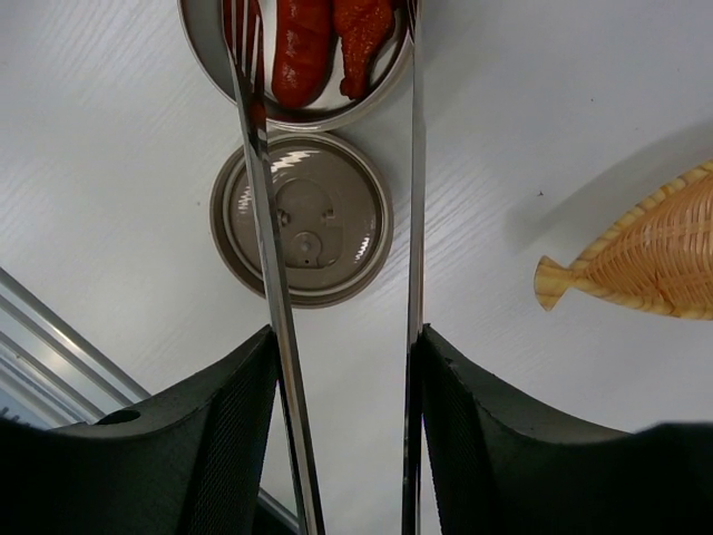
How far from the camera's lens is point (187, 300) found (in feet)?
1.050

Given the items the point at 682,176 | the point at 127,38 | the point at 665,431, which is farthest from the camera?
the point at 127,38

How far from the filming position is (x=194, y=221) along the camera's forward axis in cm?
29.6

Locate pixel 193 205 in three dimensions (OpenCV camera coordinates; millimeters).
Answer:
(-109, -44, 291)

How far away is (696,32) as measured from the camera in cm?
22.8

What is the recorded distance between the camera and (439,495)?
0.331ft

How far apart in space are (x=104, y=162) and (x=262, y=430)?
0.252 metres

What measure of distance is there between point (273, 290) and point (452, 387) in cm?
22.4

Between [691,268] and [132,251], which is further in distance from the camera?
[132,251]

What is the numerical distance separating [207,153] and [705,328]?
13.76 inches

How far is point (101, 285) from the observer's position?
32.2 cm

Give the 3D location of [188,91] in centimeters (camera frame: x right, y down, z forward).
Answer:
(-10.2, -10.9, 26.4)

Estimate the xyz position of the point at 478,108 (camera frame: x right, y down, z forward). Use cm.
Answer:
(7.1, -9.4, 25.2)

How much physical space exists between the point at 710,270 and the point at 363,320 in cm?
22.0

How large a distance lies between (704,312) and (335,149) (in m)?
0.237

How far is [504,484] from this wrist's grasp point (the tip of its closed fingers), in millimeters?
93

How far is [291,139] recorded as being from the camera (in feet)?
0.854

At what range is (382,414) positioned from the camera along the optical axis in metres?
0.343

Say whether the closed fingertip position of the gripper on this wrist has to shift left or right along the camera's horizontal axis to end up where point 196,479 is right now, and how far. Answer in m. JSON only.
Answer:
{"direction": "left", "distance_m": 0.020}

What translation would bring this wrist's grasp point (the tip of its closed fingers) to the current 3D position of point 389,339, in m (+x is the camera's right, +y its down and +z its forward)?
(0.028, 0.029, 0.168)

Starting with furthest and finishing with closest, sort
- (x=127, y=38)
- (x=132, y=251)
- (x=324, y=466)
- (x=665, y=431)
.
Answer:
(x=324, y=466) > (x=132, y=251) > (x=127, y=38) > (x=665, y=431)

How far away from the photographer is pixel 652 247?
26.5cm

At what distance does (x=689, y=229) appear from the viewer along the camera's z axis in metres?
0.260

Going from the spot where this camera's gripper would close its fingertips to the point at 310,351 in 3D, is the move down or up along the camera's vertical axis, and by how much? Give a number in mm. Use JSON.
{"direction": "down", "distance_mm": 40}

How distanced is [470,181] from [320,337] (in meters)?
0.152

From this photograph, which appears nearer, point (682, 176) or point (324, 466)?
point (682, 176)

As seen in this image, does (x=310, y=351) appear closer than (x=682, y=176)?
No
